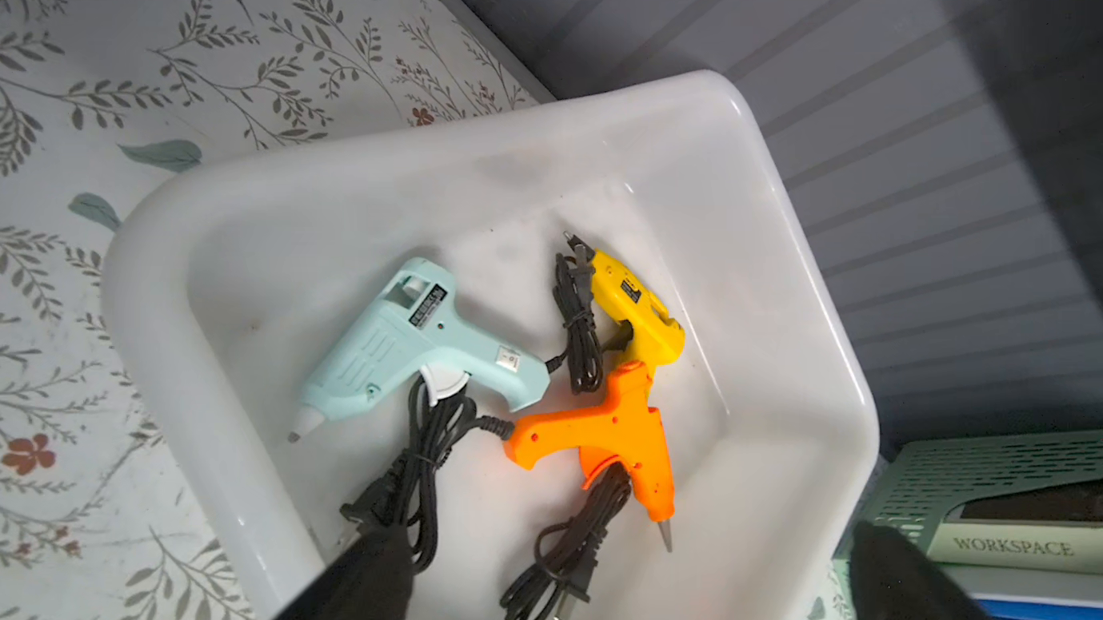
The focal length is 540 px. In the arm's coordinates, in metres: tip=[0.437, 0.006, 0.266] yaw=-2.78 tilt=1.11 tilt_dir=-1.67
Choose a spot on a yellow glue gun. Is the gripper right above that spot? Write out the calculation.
Yellow glue gun: at (658, 341)
Spot straight below the gripper: (285, 542)
Gap right in the image ≈ 0.224 m
Gap up in the image ≈ 0.131 m
Image right, in the arm's axes = (cos(yaw), sin(yaw)) = (cos(-2.78), sin(-2.78)) = (-0.935, -0.354)
Image up, in the arm's axes = (-sin(yaw), cos(yaw)) = (0.354, -0.935)
Move = gap right × image right + gap up × image up = 0.224 × (-0.935, -0.354) + 0.131 × (0.354, -0.935) = (-0.163, -0.202) m
New position = tip + move = (0.437, 0.006) + (-0.163, -0.202) = (0.274, -0.196) m
Distance to move = √((-0.163)² + (-0.202)²) = 0.260 m
Lined up (within 0.02 m)? 0.260 ≥ 0.02, so no
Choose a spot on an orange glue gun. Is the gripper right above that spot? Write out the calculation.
Orange glue gun: at (616, 431)
Spot straight below the gripper: (285, 542)
Gap right in the image ≈ 0.171 m
Gap up in the image ≈ 0.060 m
Image right, in the arm's axes = (cos(yaw), sin(yaw)) = (cos(-2.78), sin(-2.78)) = (-0.935, -0.354)
Image up, in the arm's axes = (-sin(yaw), cos(yaw)) = (0.354, -0.935)
Move = gap right × image right + gap up × image up = 0.171 × (-0.935, -0.354) + 0.060 × (0.354, -0.935) = (-0.139, -0.117) m
New position = tip + move = (0.437, 0.006) + (-0.139, -0.117) = (0.298, -0.111) m
Distance to move = √((-0.139)² + (-0.117)²) = 0.182 m
Lined up (within 0.02 m)? 0.182 ≥ 0.02, so no
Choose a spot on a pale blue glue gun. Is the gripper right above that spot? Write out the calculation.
Pale blue glue gun: at (408, 335)
Spot straight below the gripper: (285, 542)
Gap right in the image ≈ 0.030 m
Gap up in the image ≈ 0.097 m
Image right, in the arm's axes = (cos(yaw), sin(yaw)) = (cos(-2.78), sin(-2.78)) = (-0.935, -0.354)
Image up, in the arm's axes = (-sin(yaw), cos(yaw)) = (0.354, -0.935)
Move = gap right × image right + gap up × image up = 0.030 × (-0.935, -0.354) + 0.097 × (0.354, -0.935) = (0.006, -0.101) m
New position = tip + move = (0.437, 0.006) + (0.006, -0.101) = (0.443, -0.095) m
Distance to move = √(0.006² + (-0.101)²) = 0.101 m
Lined up (within 0.02 m)? 0.101 ≥ 0.02, so no
